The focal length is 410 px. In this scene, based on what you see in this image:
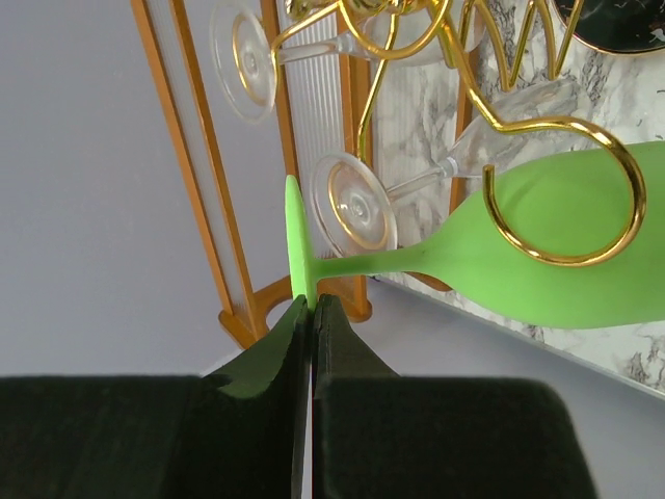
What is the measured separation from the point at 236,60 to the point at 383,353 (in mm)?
500

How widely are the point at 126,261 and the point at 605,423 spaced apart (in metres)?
0.65

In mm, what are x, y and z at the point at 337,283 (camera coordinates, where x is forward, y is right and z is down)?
(605, 1, 42)

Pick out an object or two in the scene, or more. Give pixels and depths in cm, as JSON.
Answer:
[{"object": "green bowl", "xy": [582, 269], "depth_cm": 14.5}]

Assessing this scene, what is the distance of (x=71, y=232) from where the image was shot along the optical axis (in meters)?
0.53

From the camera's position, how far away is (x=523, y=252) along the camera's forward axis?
0.15 metres

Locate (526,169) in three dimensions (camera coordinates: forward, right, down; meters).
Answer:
(0.163, 0.077, -0.034)

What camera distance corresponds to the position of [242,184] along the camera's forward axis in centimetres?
58.1

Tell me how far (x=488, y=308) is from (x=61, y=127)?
551mm

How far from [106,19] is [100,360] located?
0.46 m

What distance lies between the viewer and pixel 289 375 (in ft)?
0.26

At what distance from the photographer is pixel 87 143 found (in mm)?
520

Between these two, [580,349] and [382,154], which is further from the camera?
[382,154]

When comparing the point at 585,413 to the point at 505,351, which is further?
the point at 505,351

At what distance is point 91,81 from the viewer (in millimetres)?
505

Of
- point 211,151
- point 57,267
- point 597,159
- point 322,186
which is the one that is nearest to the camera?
point 597,159

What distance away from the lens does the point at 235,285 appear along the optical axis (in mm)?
533

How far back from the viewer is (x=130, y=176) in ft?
1.84
